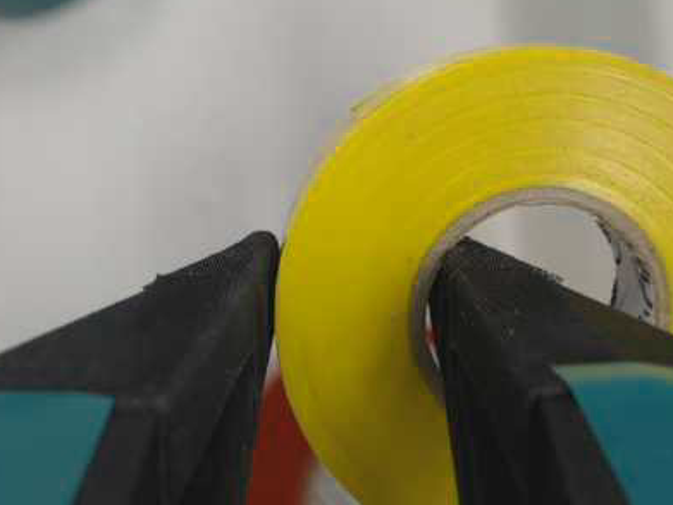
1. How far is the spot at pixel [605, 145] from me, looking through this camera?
12.7 cm
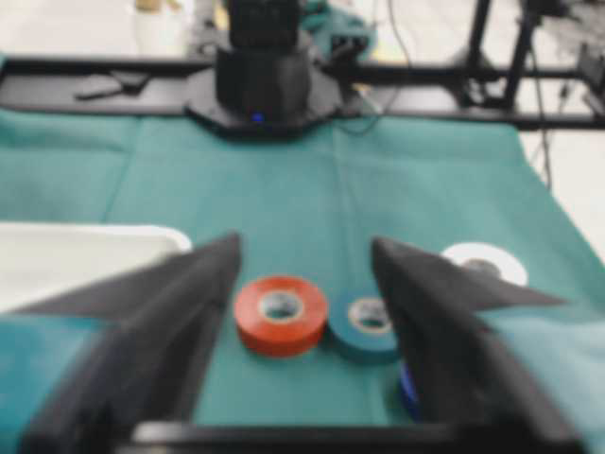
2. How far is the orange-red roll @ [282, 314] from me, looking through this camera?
49.1 cm
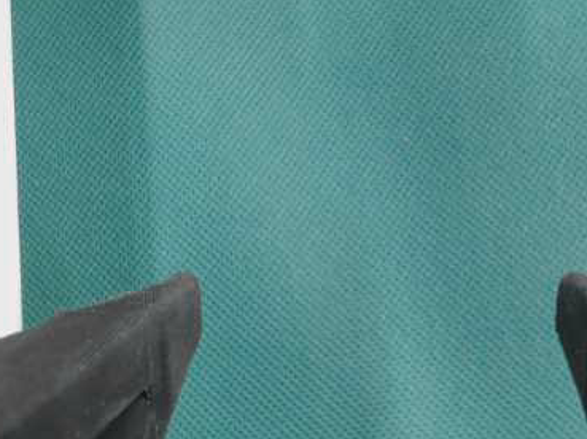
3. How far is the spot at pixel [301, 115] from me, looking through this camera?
22.0 cm
